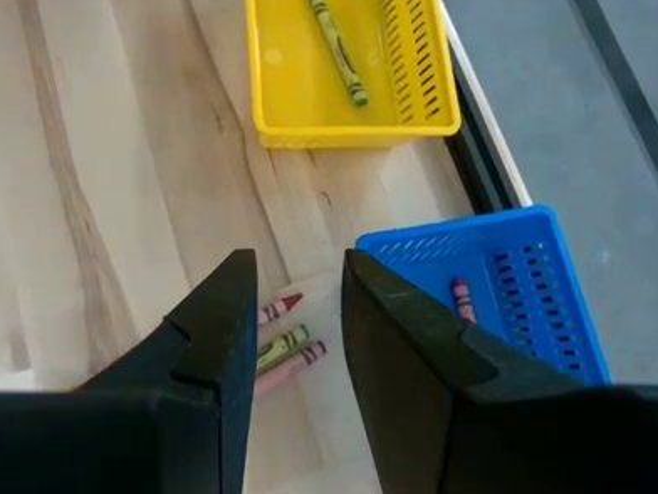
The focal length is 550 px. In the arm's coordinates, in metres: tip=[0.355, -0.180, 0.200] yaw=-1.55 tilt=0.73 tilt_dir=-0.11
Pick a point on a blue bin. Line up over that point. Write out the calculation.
Blue bin: pixel (501, 306)
Spot straight below the gripper: (236, 357)
Gap right in the image ~ 0.156 m
Gap up in the image ~ 0.031 m
Image right, in the arm's axes = (cos(yaw), sin(yaw)) = (cos(-1.55), sin(-1.55)) = (0.021, -1.000)
Image up, in the arm's axes = (-sin(yaw), cos(yaw)) = (1.000, 0.021)
Move = gap right * image right + gap up * image up = 0.156 * (0.021, -1.000) + 0.031 * (1.000, 0.021) = (0.034, -0.155) m
New position = tip + move = (0.355, -0.180) + (0.034, -0.155) = (0.389, -0.335) m
Length of the move = sqrt(0.034**2 + (-0.155)**2) = 0.159 m
Lined up to begin with (within 0.02 m)? 0.159 >= 0.02, so no
